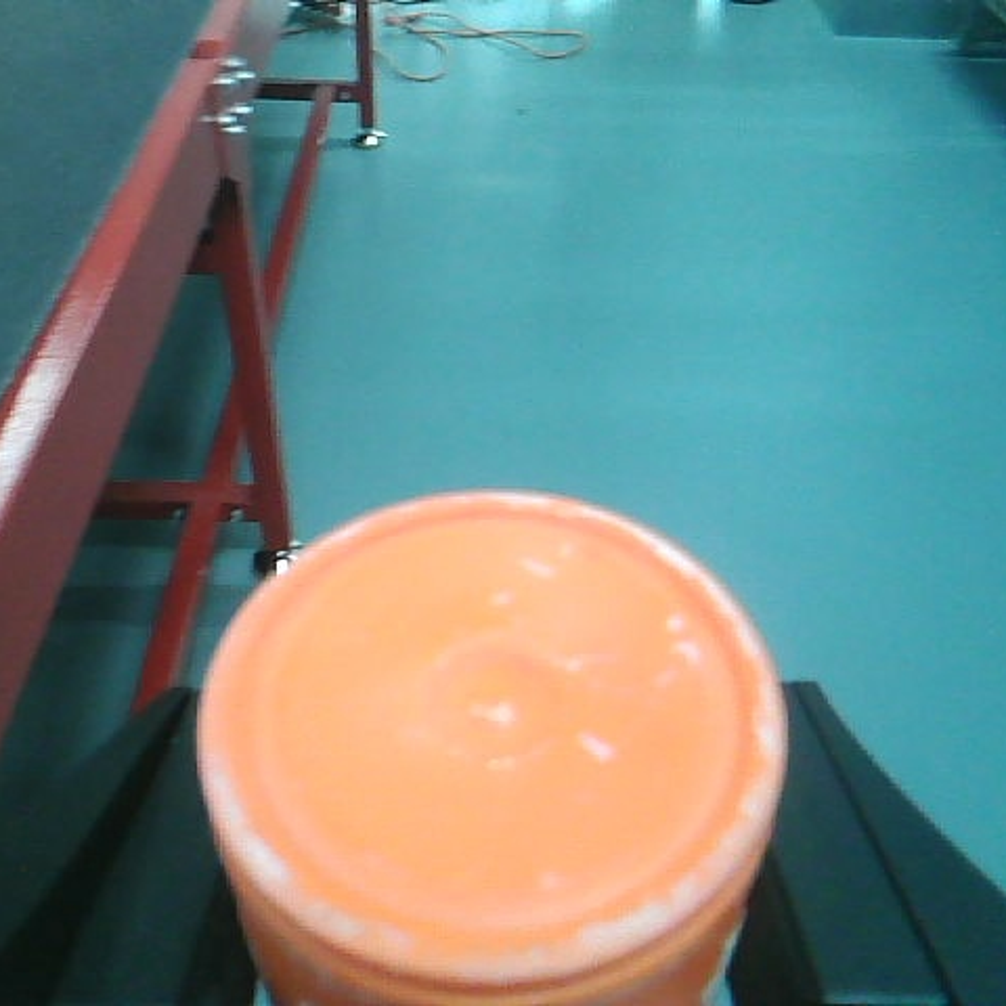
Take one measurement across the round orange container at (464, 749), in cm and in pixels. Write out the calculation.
True size ≈ 5.2 cm
Edges: (198, 749), (784, 749)
Size in pixels = 784 - 198 = 586 px
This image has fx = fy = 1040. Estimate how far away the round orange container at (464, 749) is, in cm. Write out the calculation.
Depth = focal length * true size / size in pixels = 1040 * 5.2 / 586 = 9.2 cm
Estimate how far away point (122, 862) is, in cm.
10.0
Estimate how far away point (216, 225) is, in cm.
110.2
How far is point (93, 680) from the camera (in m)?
1.379
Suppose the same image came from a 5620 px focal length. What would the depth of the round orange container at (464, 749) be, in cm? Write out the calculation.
Depth = focal length * true size / size in pixels = 5620 * 5.2 / 586 = 49.9 cm
